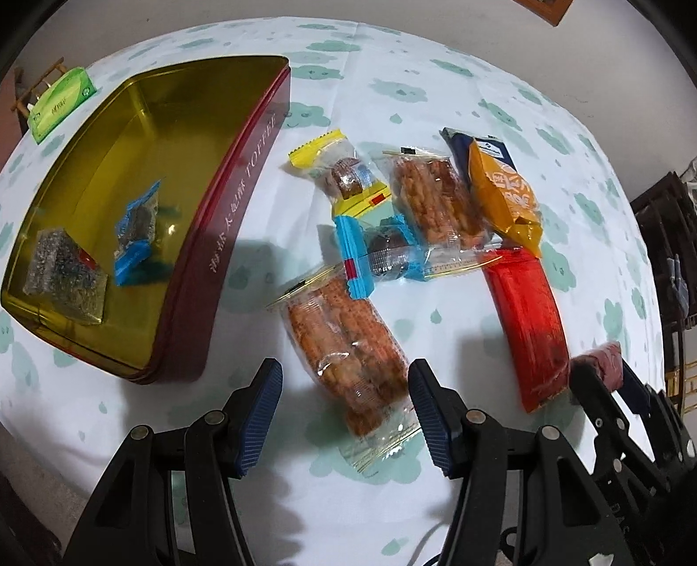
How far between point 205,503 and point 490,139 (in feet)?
0.962

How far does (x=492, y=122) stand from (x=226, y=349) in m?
0.346

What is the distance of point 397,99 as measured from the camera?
0.738 ft

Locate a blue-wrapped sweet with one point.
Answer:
(138, 228)

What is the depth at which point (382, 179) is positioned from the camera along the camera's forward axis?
7.09 inches

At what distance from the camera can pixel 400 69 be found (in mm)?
256

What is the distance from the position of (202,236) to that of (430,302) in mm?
126

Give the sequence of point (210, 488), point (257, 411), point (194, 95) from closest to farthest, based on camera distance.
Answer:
point (210, 488) → point (257, 411) → point (194, 95)

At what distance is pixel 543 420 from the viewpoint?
0.453ft

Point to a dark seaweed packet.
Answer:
(65, 272)

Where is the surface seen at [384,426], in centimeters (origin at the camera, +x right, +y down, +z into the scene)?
(1.8, 6.9, 11.7)

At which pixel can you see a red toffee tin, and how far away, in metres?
[242,207], 0.148 metres

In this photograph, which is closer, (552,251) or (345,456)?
(345,456)

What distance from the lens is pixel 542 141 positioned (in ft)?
0.866

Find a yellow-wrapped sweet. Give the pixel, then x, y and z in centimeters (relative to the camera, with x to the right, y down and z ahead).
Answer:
(342,176), at (-0.3, -6.3, 15.1)

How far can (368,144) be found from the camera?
0.631ft

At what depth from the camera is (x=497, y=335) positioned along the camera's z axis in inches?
6.08

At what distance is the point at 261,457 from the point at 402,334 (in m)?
0.101

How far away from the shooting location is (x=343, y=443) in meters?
0.120

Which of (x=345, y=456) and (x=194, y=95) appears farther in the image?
(x=194, y=95)

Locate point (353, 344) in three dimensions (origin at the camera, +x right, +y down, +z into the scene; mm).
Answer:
(2, 28, 123)

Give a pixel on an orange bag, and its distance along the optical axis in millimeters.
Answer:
(508, 198), 137 millimeters

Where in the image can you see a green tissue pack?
(61, 103)
